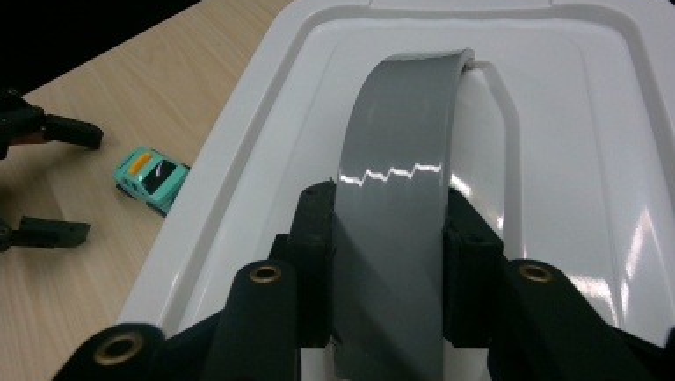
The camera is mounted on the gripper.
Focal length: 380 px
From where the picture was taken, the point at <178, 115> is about 13.8 in away.
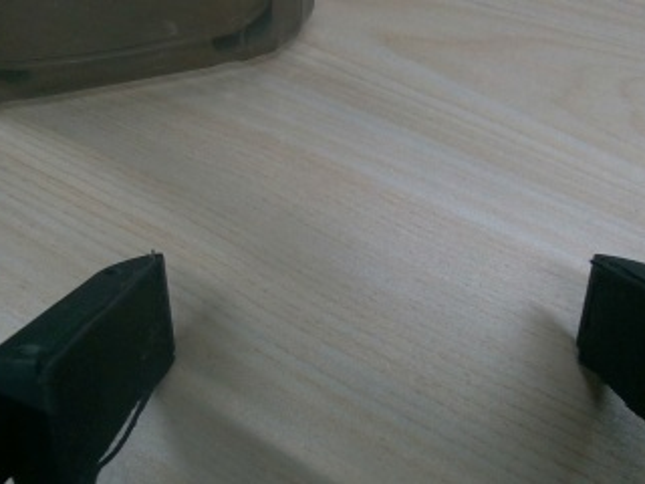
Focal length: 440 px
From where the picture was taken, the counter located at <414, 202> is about 4.5 in away.
